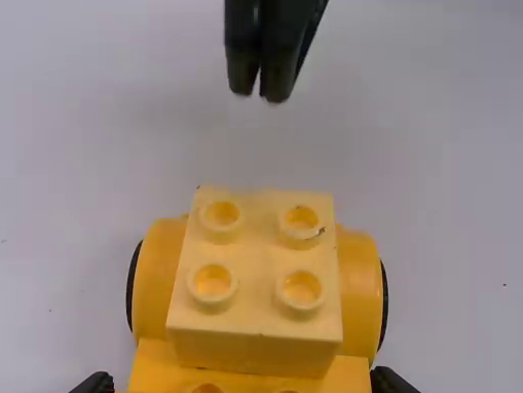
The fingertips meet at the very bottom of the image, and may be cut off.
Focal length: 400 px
The pale yellow block located at (255, 279) lies roughly 3.5 cm from the fingertips.
